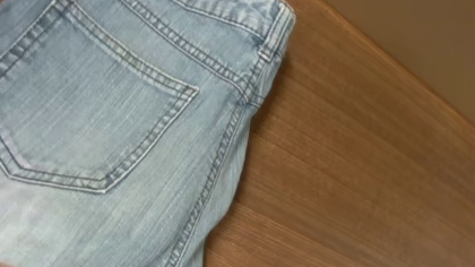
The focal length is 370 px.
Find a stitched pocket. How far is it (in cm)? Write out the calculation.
Location: (75, 106)
Endpoints: (9, 176), (124, 47)
Apparent size = sqrt((124 - 9)^2 + (176 - 47)^2) = 173 px
Physical size: about 13.0 cm
Depth = focal length * physical size / apparent size = 370 * 13.0 / 173 = 27.8 cm
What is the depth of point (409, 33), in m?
0.393
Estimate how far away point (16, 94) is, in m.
0.266
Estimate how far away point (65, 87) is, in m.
0.279
